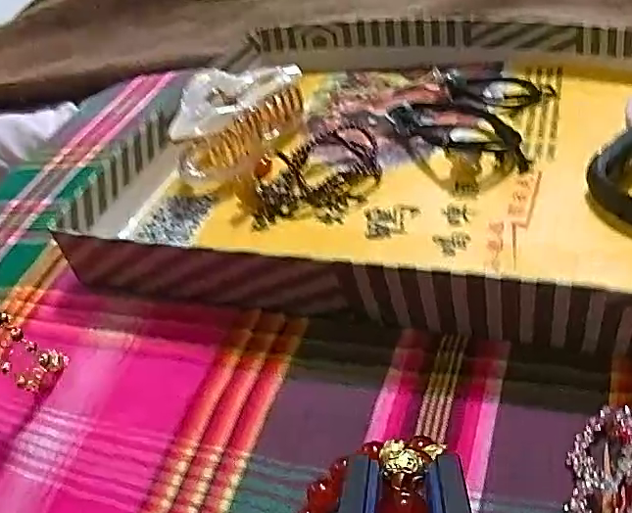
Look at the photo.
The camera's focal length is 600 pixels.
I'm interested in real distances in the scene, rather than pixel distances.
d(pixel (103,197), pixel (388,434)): 0.19 m
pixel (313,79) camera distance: 0.40 m
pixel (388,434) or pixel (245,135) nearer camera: pixel (388,434)
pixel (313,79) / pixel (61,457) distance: 0.29 m
